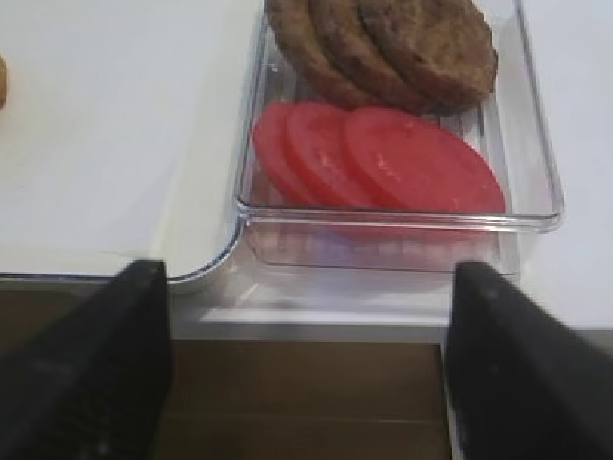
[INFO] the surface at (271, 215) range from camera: 29.4 cm
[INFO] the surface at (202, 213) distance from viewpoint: 35.1 cm
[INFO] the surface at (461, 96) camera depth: 35.9 cm
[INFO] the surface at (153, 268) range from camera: 11.4 cm
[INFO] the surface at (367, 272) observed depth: 33.2 cm
